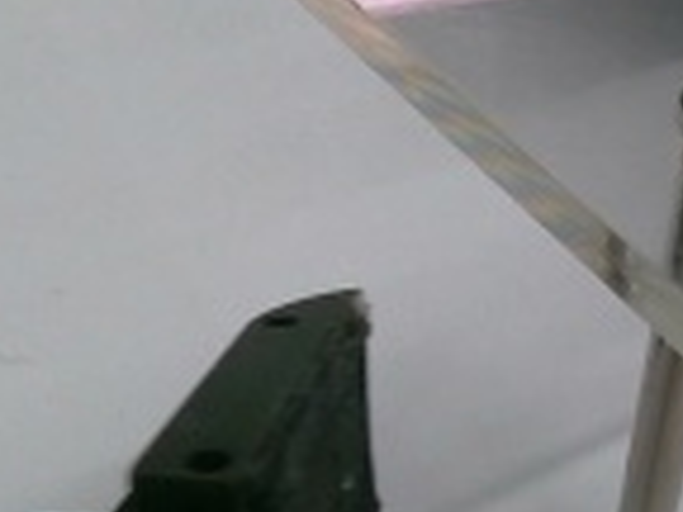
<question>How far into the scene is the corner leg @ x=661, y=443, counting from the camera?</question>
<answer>approximately 91 mm</answer>
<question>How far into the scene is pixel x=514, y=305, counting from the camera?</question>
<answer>approximately 145 mm</answer>
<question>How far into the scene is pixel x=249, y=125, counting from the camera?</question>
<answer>approximately 169 mm</answer>
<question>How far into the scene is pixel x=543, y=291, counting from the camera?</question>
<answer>approximately 147 mm</answer>
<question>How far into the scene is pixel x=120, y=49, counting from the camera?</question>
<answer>approximately 179 mm</answer>
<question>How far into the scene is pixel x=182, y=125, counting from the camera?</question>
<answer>approximately 168 mm</answer>
